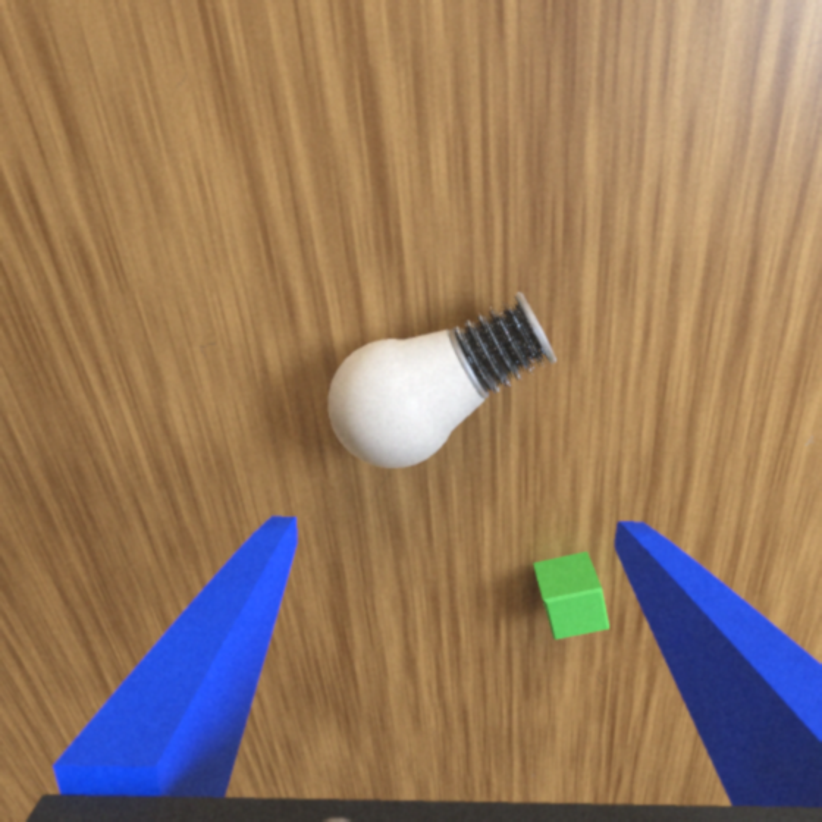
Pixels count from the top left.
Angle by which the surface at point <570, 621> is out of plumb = 90 deg
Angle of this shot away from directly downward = 27 deg
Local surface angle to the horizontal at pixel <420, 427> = 26 deg
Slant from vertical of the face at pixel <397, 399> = 61 deg
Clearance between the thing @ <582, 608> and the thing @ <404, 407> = 8 cm
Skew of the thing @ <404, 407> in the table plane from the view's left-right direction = 30 deg
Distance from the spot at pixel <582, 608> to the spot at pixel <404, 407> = 12 cm
